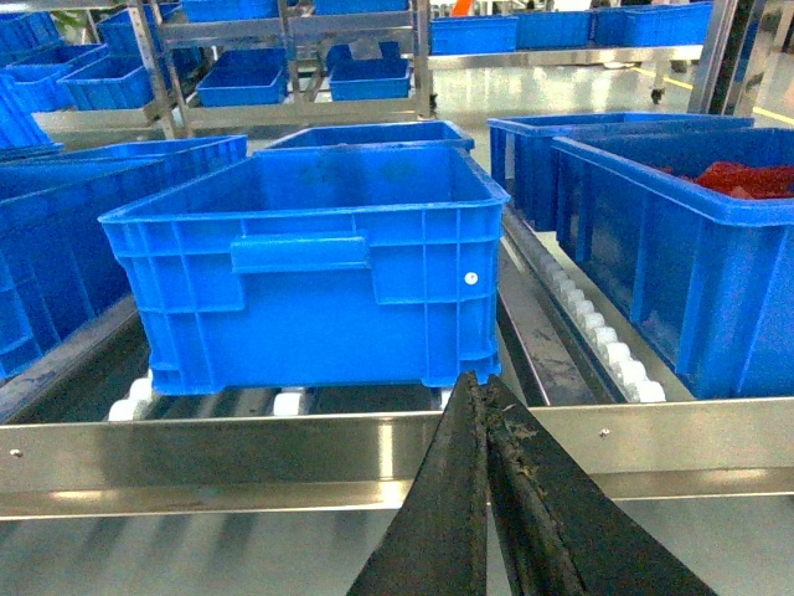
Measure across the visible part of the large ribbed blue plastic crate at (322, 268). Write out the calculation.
Real span ≈ 28.9 cm
Edges: (127, 275), (496, 262)
Apparent span = sqrt((496 - 127)^2 + (275 - 262)^2) = 369 px
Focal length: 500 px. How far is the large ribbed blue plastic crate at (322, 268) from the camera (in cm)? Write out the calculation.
Depth = focal length * real span / apparent span = 500 * 28.9 / 369 = 39.2 cm
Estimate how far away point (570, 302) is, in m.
0.556
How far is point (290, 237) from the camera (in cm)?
36.3
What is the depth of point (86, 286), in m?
0.585
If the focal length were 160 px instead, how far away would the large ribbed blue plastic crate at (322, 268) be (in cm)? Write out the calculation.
Depth = focal length * real span / apparent span = 160 * 28.9 / 369 = 12.5 cm
